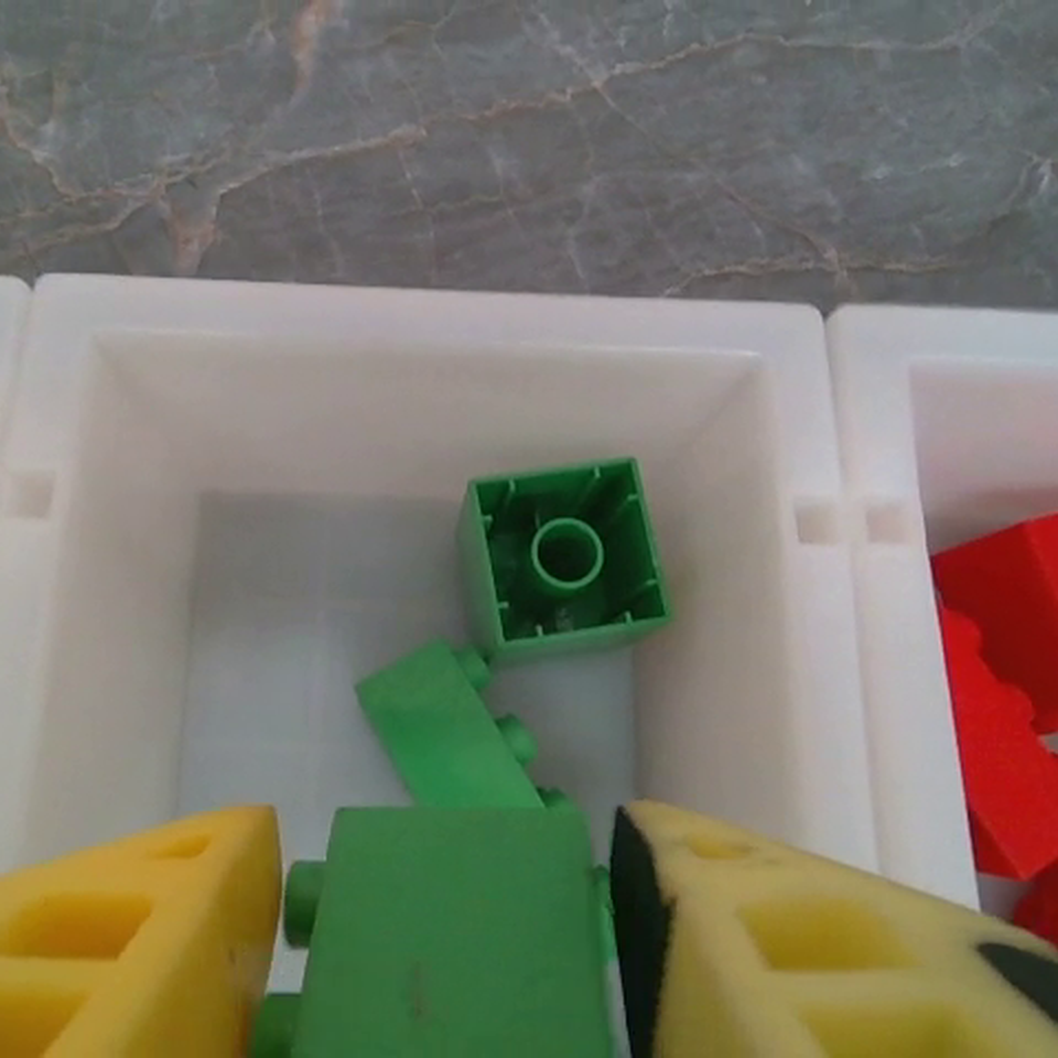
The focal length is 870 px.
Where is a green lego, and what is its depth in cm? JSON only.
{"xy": [448, 924], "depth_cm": 7.9}
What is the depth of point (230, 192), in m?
0.225
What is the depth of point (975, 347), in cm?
13.0
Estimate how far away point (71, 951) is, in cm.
7.4
